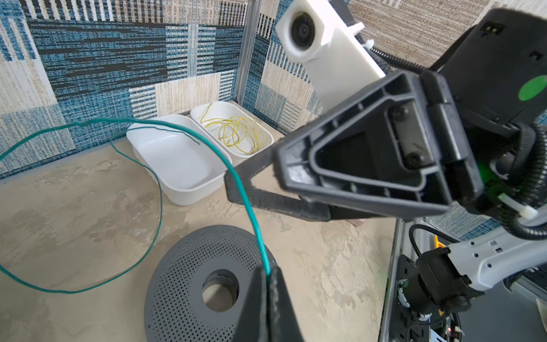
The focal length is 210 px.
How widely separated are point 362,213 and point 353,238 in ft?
1.53

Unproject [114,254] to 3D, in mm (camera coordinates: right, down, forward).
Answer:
(-277, 135, 366)

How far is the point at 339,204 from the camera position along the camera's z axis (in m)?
0.09

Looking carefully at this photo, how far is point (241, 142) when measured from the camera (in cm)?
66.8

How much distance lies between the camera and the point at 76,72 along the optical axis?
41.6cm

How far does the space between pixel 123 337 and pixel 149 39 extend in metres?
0.57

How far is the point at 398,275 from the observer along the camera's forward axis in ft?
1.67

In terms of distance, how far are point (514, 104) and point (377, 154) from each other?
0.343 ft

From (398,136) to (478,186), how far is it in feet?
0.15

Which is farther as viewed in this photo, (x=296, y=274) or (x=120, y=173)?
(x=120, y=173)

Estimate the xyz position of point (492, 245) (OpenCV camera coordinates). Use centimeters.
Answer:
(34.2, 10.8, 33.8)

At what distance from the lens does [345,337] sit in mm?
394

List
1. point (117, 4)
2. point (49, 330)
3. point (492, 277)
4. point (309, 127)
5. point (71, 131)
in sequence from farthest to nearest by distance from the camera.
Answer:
point (71, 131)
point (117, 4)
point (492, 277)
point (49, 330)
point (309, 127)

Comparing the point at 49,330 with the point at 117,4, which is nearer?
the point at 49,330

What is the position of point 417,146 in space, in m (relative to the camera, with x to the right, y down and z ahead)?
(0.067, -0.011, 0.098)

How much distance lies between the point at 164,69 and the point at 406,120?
64.7 centimetres

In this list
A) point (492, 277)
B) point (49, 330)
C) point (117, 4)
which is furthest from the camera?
point (117, 4)

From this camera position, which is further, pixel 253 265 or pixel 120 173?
pixel 120 173

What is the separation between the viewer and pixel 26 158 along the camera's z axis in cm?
42.4

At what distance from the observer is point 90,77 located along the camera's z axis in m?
0.44

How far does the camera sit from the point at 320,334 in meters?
0.38

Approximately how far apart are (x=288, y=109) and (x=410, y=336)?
67.5 centimetres

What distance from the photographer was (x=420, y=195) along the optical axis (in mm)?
96
